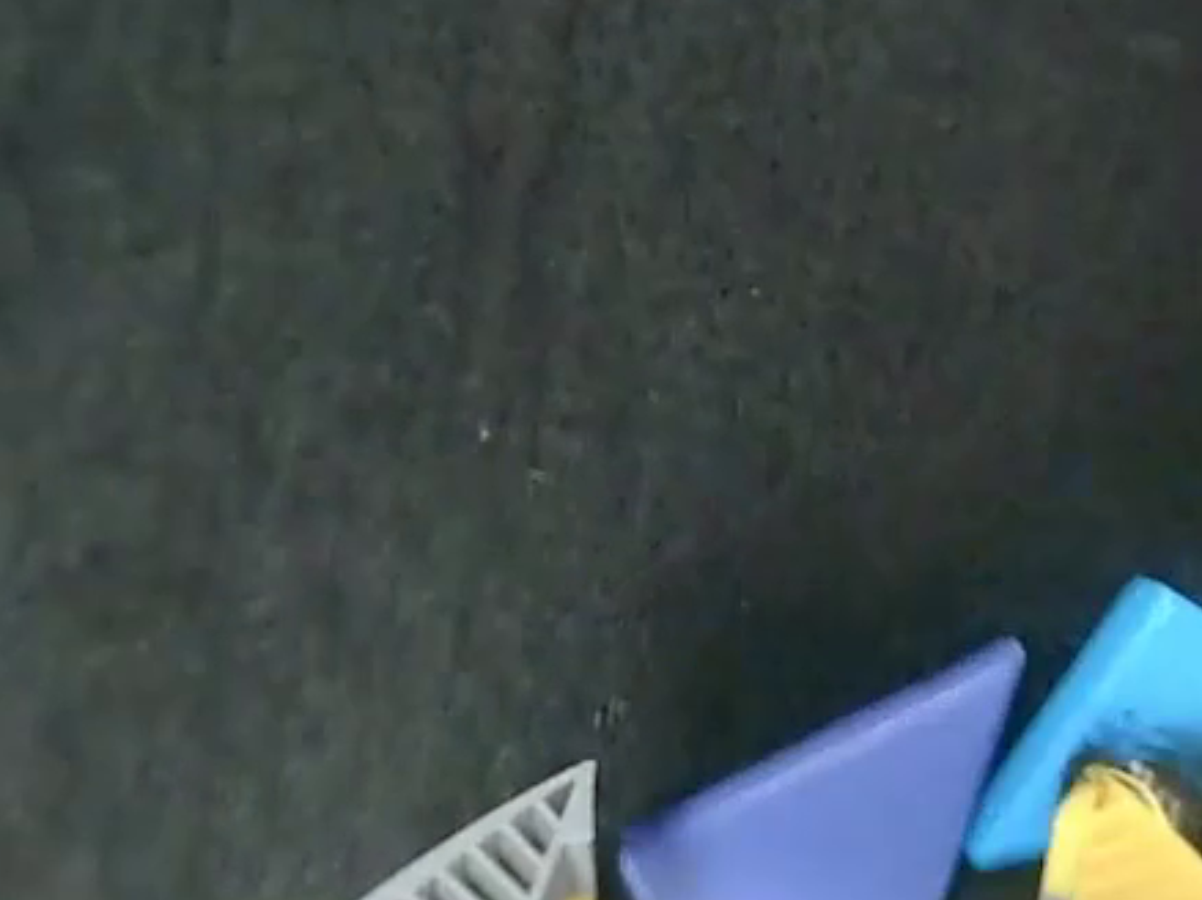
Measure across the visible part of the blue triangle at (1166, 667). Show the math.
Actual span ≈ 2.2 cm
Edges: (1148, 580), (1192, 792)
Span in the image = √((1192 - 1148)² + (792 - 580)²) = 217 px
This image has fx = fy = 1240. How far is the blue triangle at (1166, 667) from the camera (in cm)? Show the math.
Depth = focal length × actual span / span in the image = 1240 × 2.2 / 217 = 12.6 cm
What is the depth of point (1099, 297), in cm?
12.6
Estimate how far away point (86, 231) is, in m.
0.127
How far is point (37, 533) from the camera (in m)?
0.132
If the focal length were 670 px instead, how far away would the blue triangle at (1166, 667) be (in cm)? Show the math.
Depth = focal length × actual span / span in the image = 670 × 2.2 / 217 = 6.8 cm
